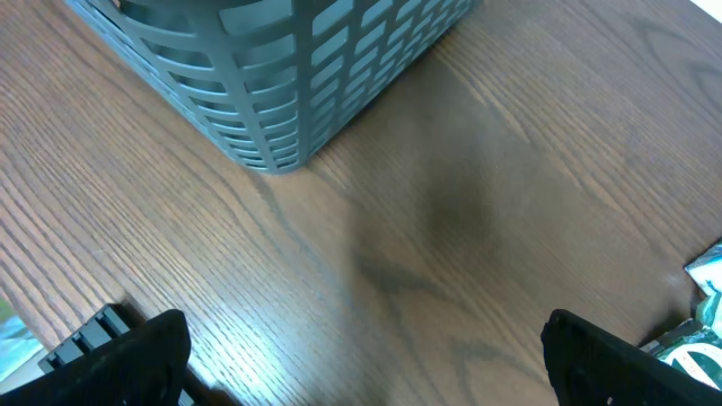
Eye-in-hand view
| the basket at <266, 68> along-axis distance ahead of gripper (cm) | 10.8 |
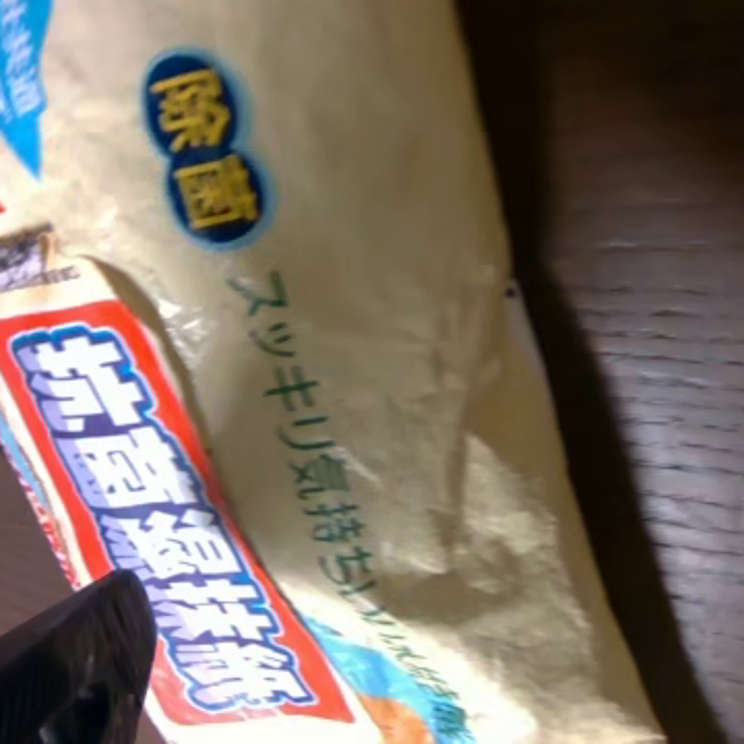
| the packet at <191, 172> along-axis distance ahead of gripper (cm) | 0.7 |
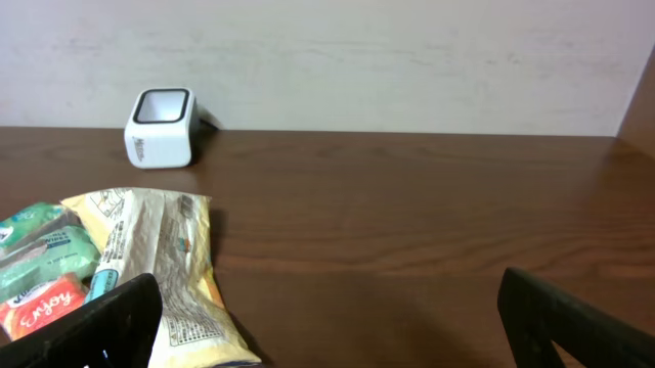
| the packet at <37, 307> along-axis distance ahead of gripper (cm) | 10.4 |
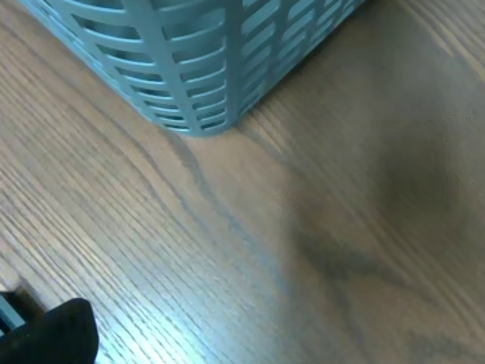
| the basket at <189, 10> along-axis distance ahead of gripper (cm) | 10.7 |
